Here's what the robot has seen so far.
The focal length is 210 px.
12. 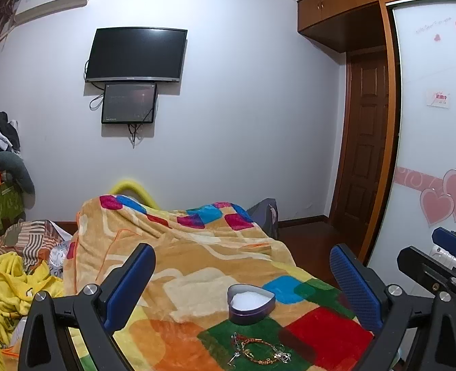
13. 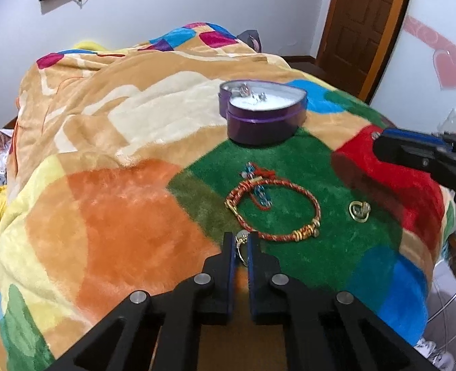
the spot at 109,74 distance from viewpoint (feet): 1
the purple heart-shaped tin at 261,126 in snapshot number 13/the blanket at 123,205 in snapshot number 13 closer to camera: blanket
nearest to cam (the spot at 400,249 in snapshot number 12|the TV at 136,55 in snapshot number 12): spot at 400,249 in snapshot number 12
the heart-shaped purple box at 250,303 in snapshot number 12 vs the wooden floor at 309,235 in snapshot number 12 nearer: heart-shaped purple box
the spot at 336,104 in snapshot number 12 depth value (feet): 7
